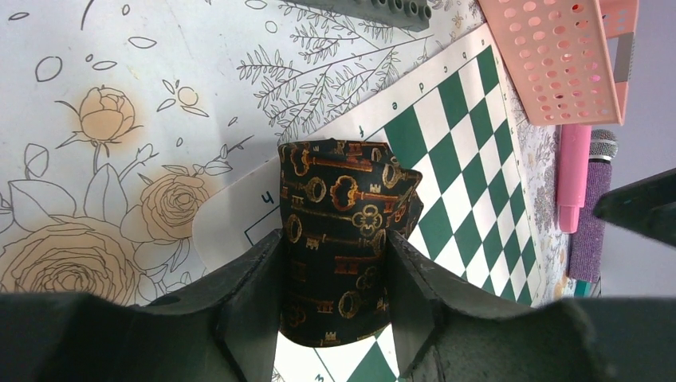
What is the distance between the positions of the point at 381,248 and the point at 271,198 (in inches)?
2.44

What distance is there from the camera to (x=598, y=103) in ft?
1.075

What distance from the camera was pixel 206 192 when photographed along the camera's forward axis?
0.142 metres

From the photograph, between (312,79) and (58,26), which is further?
(312,79)

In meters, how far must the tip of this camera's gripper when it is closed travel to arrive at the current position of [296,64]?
0.089

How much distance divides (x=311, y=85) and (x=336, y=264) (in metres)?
0.100

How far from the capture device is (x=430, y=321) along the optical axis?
0.236ft

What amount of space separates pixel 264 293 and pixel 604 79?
355mm

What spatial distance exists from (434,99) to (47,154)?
0.229 m

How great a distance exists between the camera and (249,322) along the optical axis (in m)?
0.084

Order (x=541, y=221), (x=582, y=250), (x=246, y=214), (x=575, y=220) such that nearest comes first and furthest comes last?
(x=246, y=214), (x=541, y=221), (x=575, y=220), (x=582, y=250)

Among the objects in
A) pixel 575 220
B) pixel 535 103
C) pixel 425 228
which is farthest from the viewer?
pixel 575 220

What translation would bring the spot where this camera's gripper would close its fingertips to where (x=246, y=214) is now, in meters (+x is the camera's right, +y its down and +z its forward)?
(-0.040, -0.010, 0.005)

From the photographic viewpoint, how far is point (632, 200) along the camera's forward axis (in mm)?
165

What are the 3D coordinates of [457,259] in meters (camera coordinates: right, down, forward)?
(0.097, 0.054, 0.283)

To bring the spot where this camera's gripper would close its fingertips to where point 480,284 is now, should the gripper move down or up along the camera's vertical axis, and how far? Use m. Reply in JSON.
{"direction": "down", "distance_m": 0.064}

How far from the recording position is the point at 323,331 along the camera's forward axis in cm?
12.3

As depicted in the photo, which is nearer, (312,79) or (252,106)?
(252,106)

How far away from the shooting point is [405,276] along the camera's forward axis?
101mm

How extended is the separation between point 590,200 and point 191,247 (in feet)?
1.900

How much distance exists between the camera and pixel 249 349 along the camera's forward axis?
0.085 metres

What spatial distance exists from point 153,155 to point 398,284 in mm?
101

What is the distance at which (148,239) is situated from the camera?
12.7 centimetres

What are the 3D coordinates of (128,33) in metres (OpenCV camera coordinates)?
(-0.076, -0.058, 0.121)

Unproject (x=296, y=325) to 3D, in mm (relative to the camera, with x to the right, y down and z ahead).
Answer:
(-16, 48, 125)

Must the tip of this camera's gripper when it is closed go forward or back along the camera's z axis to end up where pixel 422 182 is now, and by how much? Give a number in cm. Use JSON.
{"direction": "forward", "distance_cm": 9.7}

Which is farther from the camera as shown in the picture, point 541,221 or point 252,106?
point 541,221
